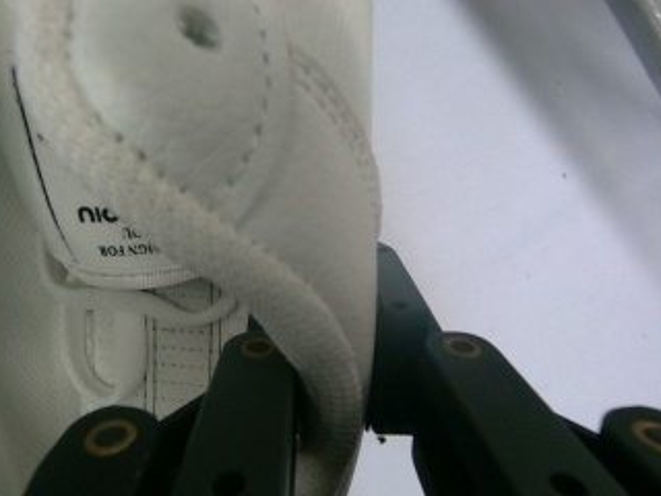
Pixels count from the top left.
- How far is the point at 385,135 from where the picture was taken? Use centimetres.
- It's 19.9 centimetres away.
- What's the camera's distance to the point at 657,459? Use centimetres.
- The point at 657,459 sits about 5.6 centimetres away.
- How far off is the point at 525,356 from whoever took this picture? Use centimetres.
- Roughly 22.9 centimetres from the viewpoint.
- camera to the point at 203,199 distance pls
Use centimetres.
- 5.7 centimetres.
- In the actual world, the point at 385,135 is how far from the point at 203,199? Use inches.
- It comes to 6.1 inches.
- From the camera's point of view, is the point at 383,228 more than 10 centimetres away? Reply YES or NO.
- YES
